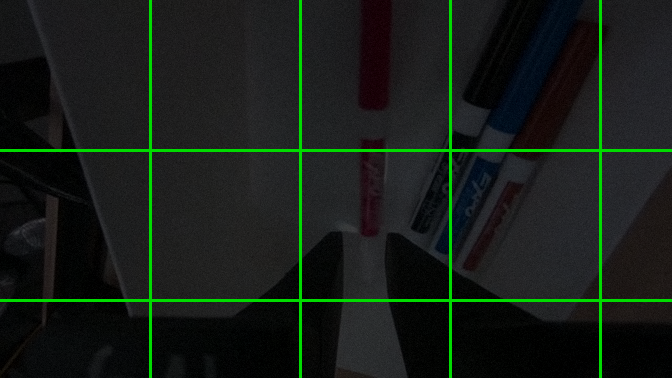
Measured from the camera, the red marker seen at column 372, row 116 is 13.7 cm away.
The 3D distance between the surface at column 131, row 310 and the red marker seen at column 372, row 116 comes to 10.8 cm.
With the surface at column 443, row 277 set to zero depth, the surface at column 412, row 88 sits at 5.4 cm.
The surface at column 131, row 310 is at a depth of 10.4 cm.
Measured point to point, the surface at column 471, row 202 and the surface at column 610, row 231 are 6.3 cm apart.
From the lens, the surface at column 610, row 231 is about 14.3 cm away.
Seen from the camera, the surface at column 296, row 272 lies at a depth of 7.6 cm.
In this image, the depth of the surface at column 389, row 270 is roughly 9.8 cm.
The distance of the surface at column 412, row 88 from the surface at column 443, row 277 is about 7.9 cm.
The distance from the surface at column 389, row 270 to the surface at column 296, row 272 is 3.3 cm.
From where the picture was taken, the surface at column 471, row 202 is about 13.8 cm away.
